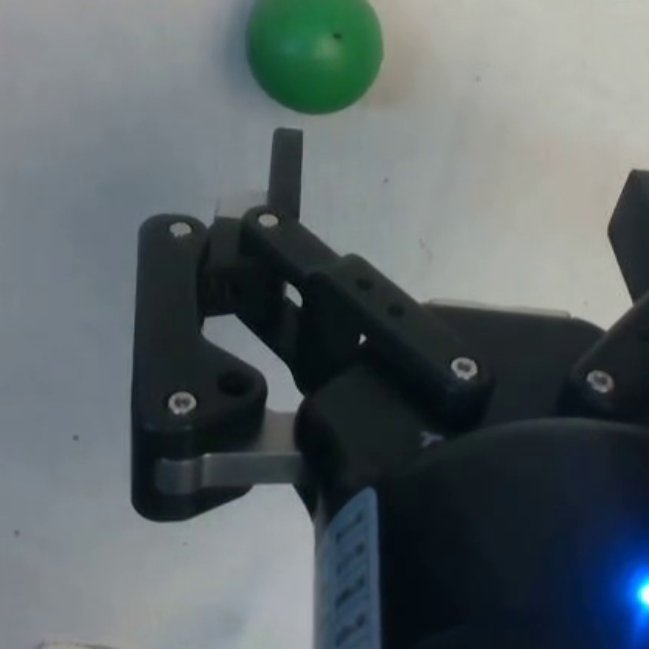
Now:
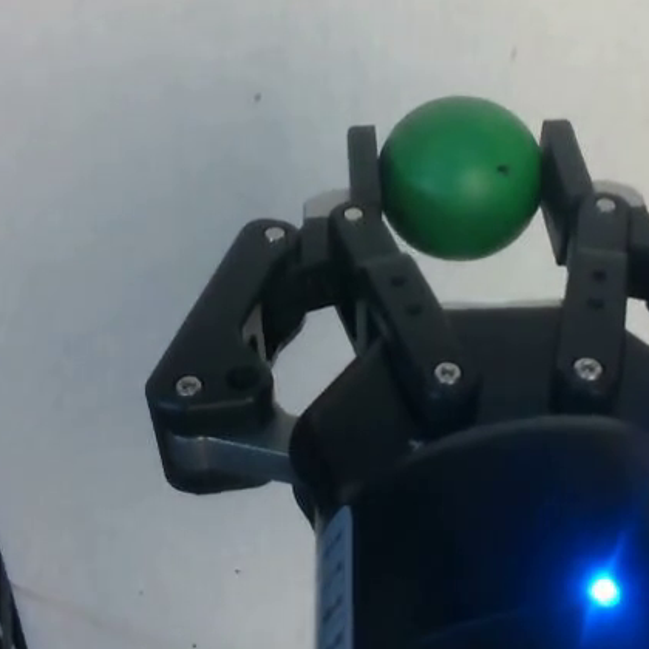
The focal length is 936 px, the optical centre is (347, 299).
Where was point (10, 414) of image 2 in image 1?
out of view
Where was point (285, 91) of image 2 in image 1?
out of view
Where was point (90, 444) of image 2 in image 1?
out of view
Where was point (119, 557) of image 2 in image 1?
out of view
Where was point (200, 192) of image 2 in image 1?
out of view
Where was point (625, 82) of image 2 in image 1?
out of view
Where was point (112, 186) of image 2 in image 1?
out of view
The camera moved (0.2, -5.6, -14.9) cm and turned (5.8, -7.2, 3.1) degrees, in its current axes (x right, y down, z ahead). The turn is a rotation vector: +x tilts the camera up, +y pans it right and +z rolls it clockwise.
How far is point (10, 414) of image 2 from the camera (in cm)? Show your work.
In image 1: out of view, so can't triangulate
Depth: about 54.3 cm
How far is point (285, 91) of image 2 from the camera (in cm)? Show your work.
In image 1: out of view, so can't triangulate
Depth: about 41.9 cm
